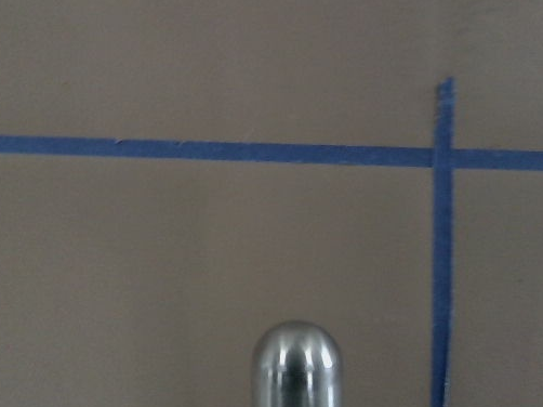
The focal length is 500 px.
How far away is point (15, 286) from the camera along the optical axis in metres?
0.264

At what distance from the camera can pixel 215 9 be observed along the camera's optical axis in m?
0.263

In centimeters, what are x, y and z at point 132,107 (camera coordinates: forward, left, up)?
(26.3, 7.3, 5.0)

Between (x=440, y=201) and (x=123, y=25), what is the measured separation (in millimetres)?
188

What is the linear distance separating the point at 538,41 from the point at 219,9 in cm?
16.2

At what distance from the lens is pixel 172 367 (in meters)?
0.257

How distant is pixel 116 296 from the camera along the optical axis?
0.853ft

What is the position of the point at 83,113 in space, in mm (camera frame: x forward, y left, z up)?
(265, 99, 48)

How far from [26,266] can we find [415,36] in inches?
9.24

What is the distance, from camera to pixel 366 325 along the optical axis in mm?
254

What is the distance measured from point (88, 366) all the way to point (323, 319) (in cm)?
12.5

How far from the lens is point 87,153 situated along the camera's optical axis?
264mm

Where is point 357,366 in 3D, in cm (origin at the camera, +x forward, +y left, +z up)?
(25.4, -4.3, -8.2)

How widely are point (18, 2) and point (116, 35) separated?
0.057 metres

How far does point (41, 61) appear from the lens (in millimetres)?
267

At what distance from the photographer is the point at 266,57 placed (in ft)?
0.854

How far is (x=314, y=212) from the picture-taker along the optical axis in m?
0.257

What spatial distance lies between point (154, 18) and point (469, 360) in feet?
0.781
